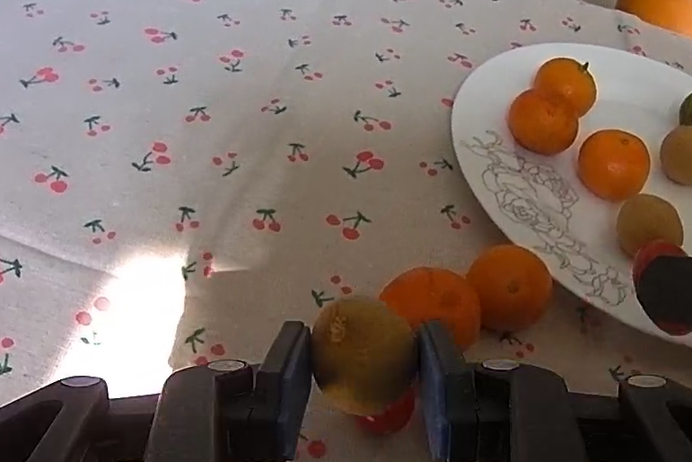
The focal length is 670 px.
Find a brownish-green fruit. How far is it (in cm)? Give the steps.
Location: (365, 354)
Endpoints: (358, 297), (371, 413)
Size in pixels = √((371 - 358)² + (413 - 297)²) = 117 px
Physical size ≈ 2.5 cm
Depth = focal length × physical size / size in pixels = 670 × 2.5 / 117 = 14.3 cm
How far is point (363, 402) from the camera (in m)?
0.136
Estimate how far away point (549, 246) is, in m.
0.244
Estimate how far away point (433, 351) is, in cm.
12.4
